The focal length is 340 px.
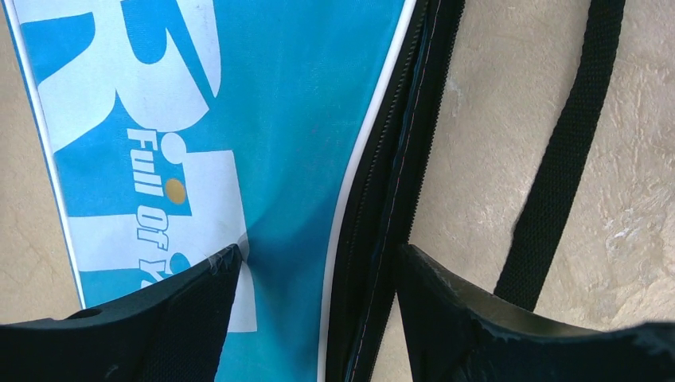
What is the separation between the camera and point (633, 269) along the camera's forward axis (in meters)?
0.15

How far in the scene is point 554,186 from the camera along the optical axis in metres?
0.15

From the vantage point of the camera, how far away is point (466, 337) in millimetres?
80

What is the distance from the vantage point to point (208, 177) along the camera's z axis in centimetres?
15.0

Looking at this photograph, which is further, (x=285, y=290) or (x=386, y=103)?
(x=285, y=290)

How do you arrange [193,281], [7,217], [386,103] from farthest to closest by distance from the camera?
[7,217], [386,103], [193,281]

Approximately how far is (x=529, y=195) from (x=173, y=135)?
6.29 inches

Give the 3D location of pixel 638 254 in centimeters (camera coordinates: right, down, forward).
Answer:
(13.1, 2.6, 14.9)

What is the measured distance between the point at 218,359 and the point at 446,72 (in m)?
0.14

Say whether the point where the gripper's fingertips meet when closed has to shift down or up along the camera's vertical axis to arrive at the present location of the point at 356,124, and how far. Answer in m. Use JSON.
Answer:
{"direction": "up", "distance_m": 0.051}

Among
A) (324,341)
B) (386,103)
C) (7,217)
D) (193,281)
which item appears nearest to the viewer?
(193,281)

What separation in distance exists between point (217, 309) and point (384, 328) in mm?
75

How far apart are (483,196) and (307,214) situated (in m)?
0.08

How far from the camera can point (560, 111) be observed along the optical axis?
142mm

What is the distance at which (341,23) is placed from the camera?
0.12 metres

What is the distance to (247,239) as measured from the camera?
0.15 m

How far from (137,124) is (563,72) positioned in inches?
7.26

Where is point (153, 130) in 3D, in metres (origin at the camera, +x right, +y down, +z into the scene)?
(-0.084, -0.028, 0.151)

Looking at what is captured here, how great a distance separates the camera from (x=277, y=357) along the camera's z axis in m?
0.16

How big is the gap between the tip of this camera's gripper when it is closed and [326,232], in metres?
0.01

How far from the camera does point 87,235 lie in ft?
0.55

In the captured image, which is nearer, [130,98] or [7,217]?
[130,98]

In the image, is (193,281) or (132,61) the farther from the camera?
(132,61)

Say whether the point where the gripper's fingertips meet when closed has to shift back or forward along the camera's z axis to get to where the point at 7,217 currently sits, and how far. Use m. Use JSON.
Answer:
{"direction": "forward", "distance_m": 0.045}

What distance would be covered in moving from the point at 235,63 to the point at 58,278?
16.9 cm

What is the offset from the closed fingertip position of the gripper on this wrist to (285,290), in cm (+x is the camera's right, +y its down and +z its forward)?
(-1.7, 1.7, 0.1)

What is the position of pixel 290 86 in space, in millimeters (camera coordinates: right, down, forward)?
(-20, -42, 134)
